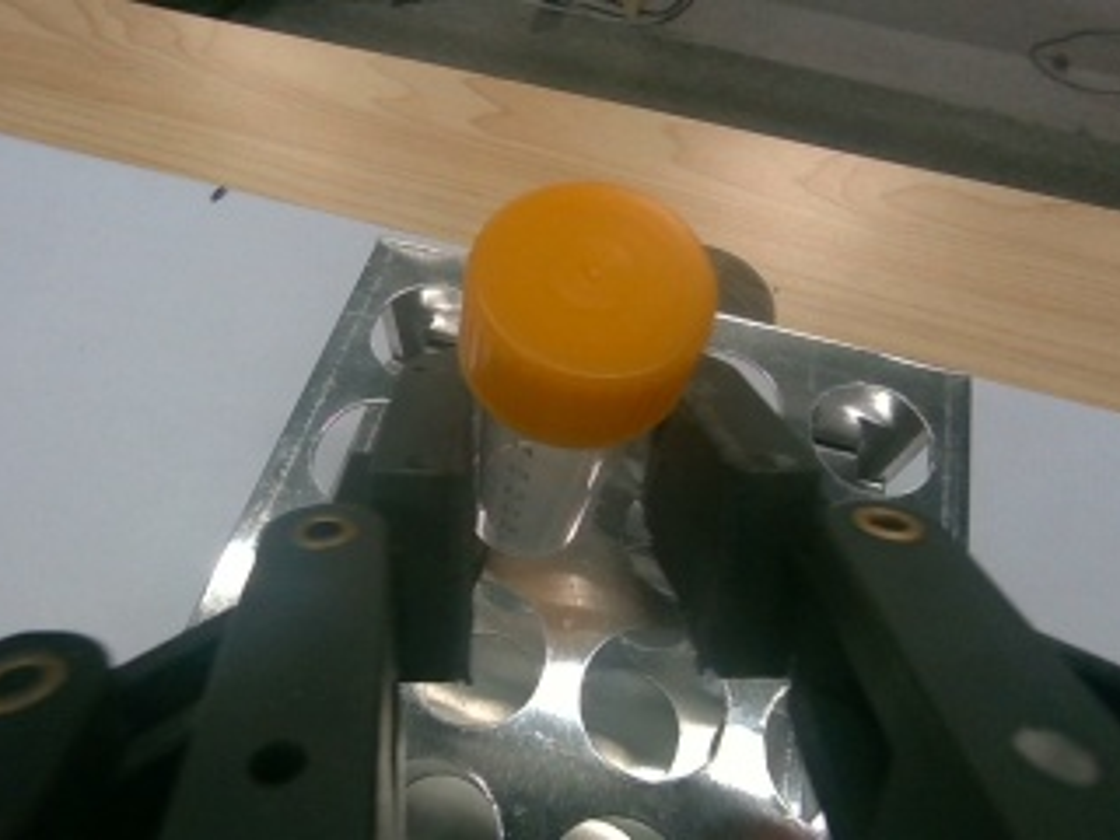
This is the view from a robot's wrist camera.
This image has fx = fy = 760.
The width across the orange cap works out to 1.8 centimeters.
